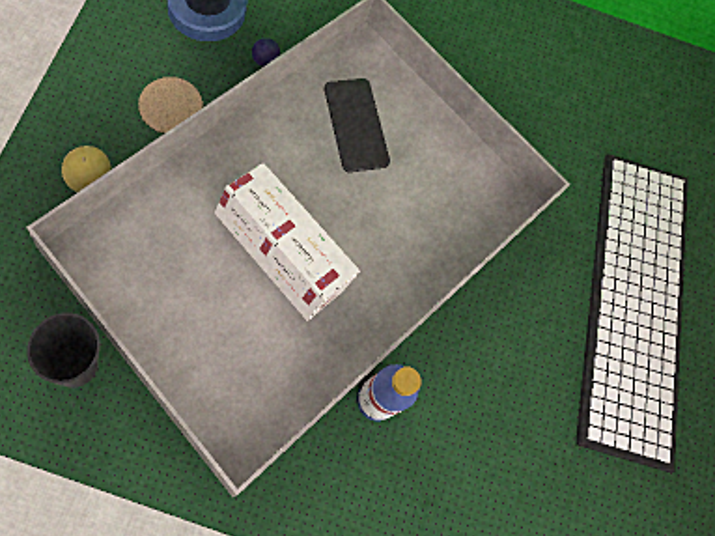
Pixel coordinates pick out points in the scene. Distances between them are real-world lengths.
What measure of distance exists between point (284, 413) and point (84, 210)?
366mm

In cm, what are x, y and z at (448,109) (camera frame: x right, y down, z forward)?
(13.9, -24.1, 119.3)

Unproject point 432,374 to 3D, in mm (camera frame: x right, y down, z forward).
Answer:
(97, 137, 1071)

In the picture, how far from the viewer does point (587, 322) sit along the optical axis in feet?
3.739

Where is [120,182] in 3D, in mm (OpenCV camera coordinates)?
(-313, -112, 1023)

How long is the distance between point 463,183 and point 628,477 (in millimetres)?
439

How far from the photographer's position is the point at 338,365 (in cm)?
104.6

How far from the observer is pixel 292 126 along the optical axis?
113.1cm

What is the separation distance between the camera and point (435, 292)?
1.103 metres

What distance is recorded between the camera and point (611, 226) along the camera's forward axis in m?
1.176

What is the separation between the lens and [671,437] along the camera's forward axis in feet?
3.599

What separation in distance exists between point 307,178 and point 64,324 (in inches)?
15.15

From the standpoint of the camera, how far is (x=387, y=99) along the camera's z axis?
117.6 centimetres

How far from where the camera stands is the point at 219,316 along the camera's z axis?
3.382ft

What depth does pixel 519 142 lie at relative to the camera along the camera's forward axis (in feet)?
3.693
